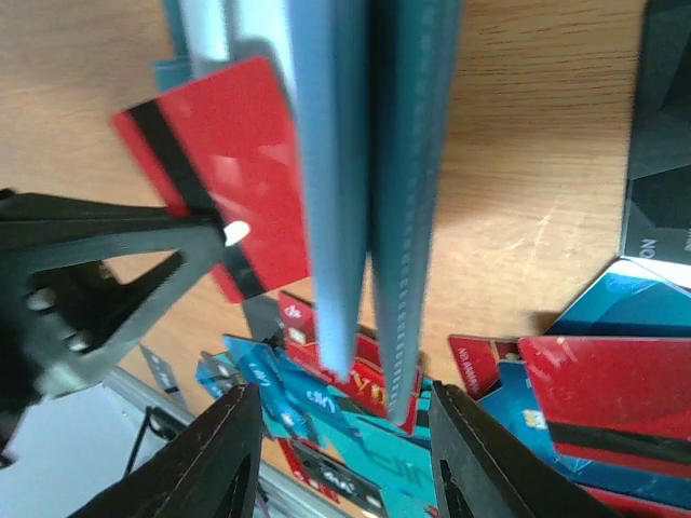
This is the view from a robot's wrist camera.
point [234, 98] depth estimate: 128 mm
real distance point [662, 376] to point [200, 270]: 151 mm
depth of point [593, 233]: 114 mm
farther target (point [366, 390], point [200, 270]): point [366, 390]
point [662, 376] distance to camera: 118 mm
viewer distance to point [110, 175]: 270 mm
